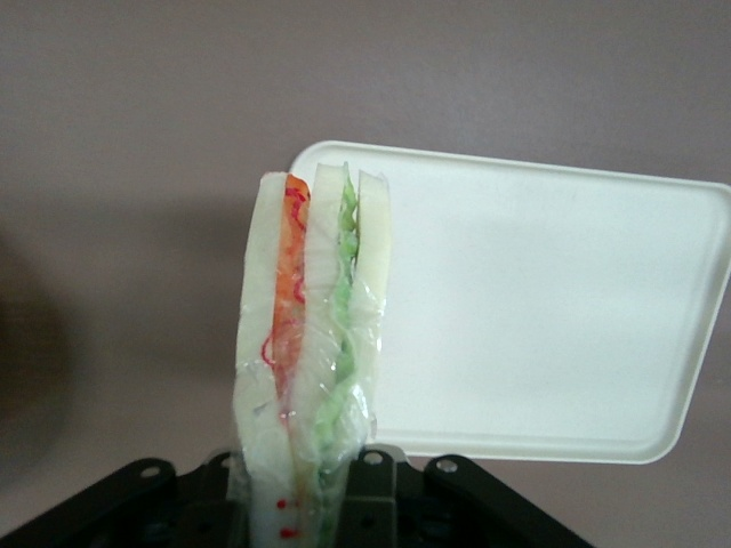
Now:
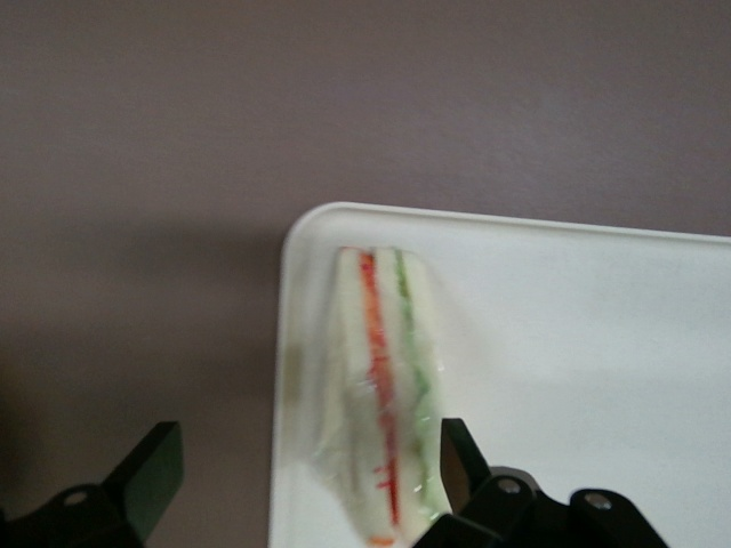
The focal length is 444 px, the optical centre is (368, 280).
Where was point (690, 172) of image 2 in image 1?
[583, 124]
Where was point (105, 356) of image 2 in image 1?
[142, 264]
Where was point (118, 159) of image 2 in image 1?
[152, 103]
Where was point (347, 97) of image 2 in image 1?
[336, 59]
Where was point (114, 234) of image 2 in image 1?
[149, 164]
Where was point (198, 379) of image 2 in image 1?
[218, 281]
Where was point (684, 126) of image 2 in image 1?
[579, 89]
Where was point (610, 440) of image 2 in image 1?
[526, 321]
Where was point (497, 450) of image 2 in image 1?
[446, 330]
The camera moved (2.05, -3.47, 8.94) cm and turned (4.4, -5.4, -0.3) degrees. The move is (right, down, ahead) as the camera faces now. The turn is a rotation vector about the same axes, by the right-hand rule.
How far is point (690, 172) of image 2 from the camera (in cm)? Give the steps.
In image 1: (583, 124)
Lens distortion: small
With the camera's turn undone = (583, 124) rotated by (-4.4, 5.4, 0.3) degrees = (632, 156)
Shift in x = 632 - 690 = -58 px
Pixels from centre = 632 - 368 = 264 px
Depth = (focal length * move right - pixels from centre * move ahead) / shift = (444 * 2.05 - 264 * 8.94) / (-58) = (910.2 - 2360.16) / (-58) = -1449.96 / (-58) = 25.0 cm
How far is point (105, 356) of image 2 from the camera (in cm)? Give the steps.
In image 1: (142, 264)
Lens distortion: small
With the camera's turn undone = (142, 264) rotated by (-4.4, 5.4, 0.3) degrees = (192, 297)
Shift in x = 192 - 105 = 87 px
Pixels from centre = 192 - 368 = -176 px
Depth = (focal length * move right - pixels from centre * move ahead) / shift = (444 * 2.05 - (-176) * 8.94) / 87 = (910.2 - (-1573.44)) / 87 = 2483.64 / 87 = 28.5 cm
